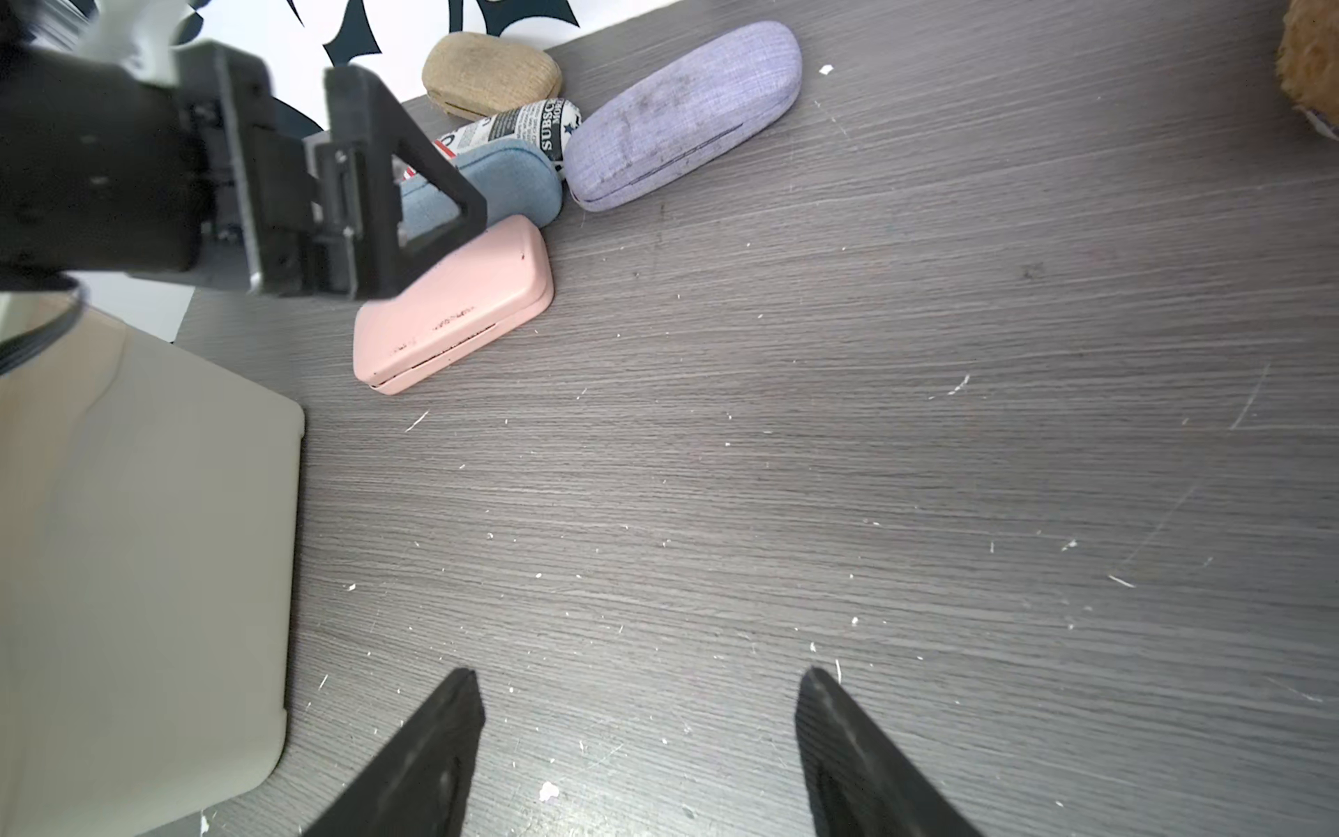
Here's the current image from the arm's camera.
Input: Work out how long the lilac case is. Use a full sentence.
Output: Lengthwise, the lilac case comes in at around 15.7cm.
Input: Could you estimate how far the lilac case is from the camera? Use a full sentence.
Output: The depth of the lilac case is 27.9cm.
